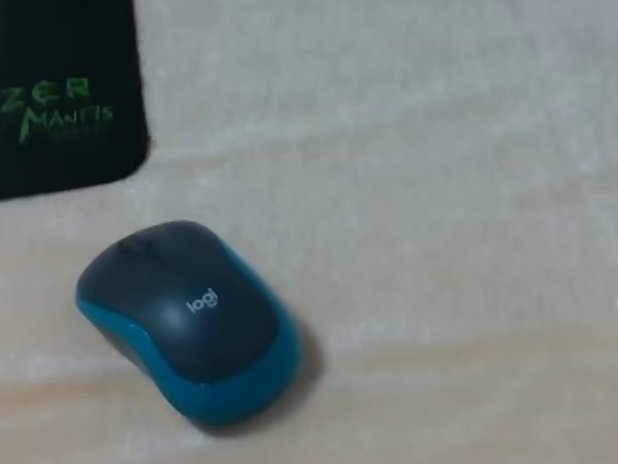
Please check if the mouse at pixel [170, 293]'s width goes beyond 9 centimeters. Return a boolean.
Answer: False
